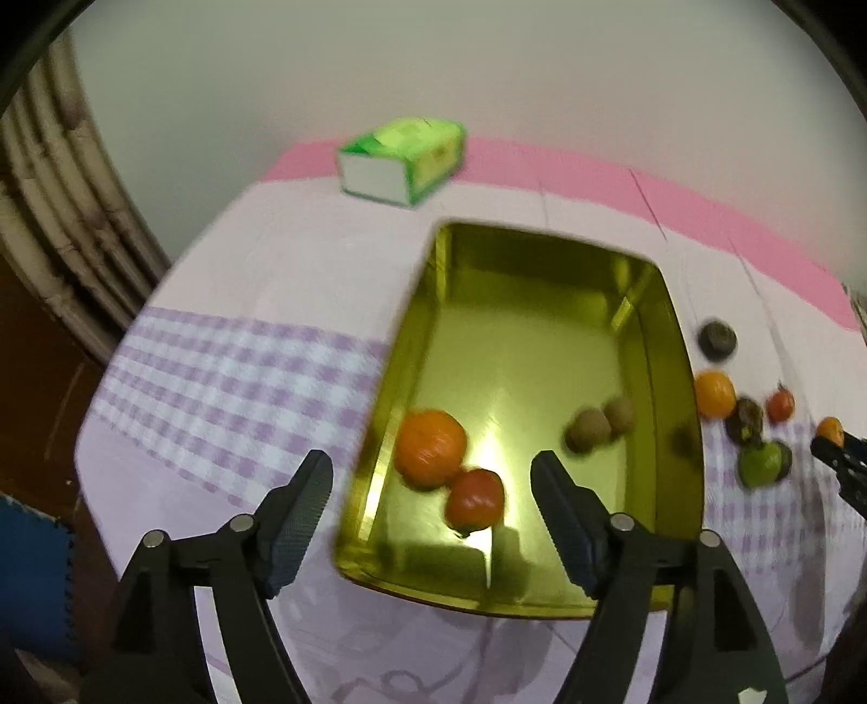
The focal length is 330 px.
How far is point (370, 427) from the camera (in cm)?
15.4
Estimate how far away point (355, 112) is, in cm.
41.8
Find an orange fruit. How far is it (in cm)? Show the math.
Location: (432, 441)
Endpoints: (420, 489), (439, 410)
Span in the image = √((439 − 420)² + (489 − 410)²) = 81 px
Real span ≈ 4.2 cm
Distance from the camera = focal length × real span / span in the image = 330 × 4.2 / 81 = 17.1 cm
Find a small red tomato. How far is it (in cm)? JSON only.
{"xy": [477, 497], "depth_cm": 15.1}
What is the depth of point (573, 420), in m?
0.187
